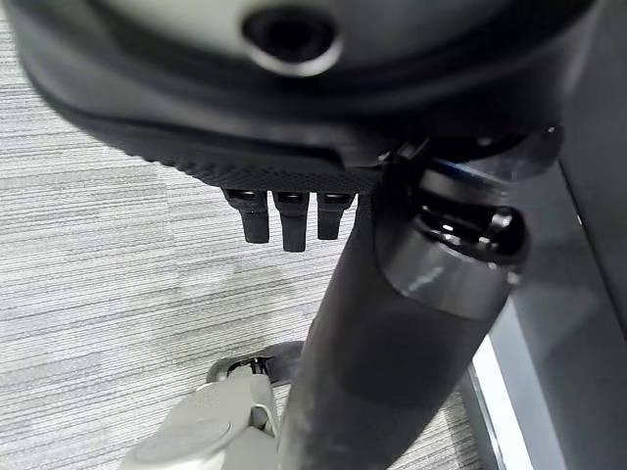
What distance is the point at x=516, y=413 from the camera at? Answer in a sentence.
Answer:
Measured from the camera, the point at x=516, y=413 is 17.3 in away.
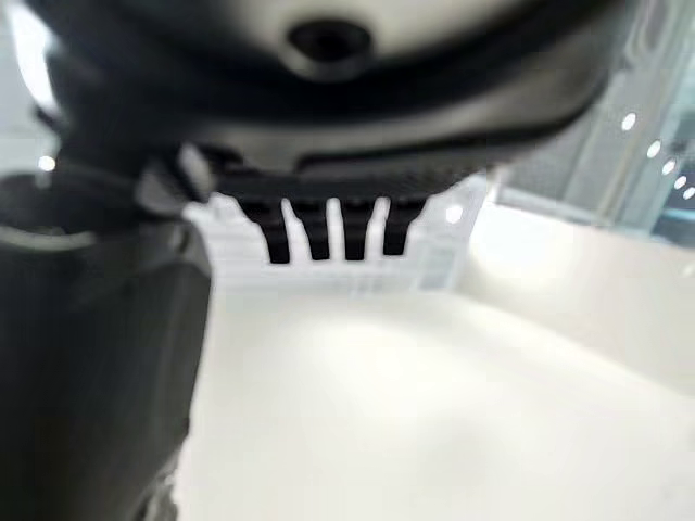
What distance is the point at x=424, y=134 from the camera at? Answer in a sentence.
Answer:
Measured from the camera, the point at x=424, y=134 is 2.1 in away.
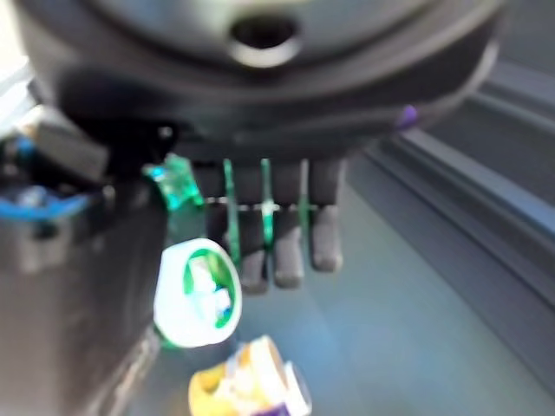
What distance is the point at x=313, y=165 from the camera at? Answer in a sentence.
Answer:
Measured from the camera, the point at x=313, y=165 is 4.5 in away.
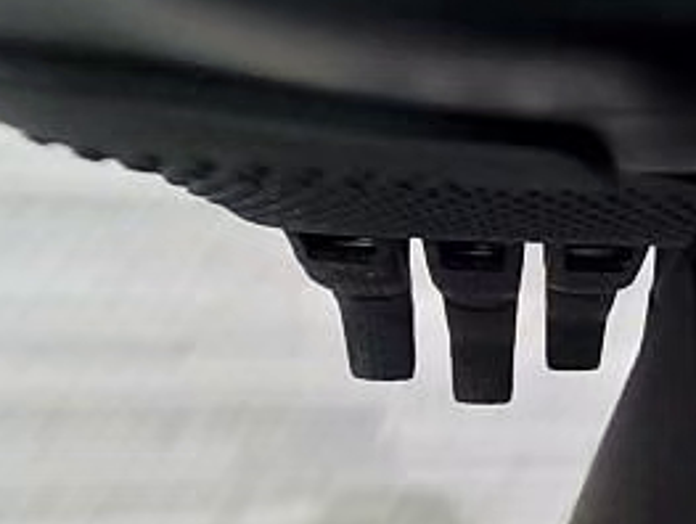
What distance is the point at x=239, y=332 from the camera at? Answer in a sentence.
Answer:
Measured from the camera, the point at x=239, y=332 is 25.2 in away.
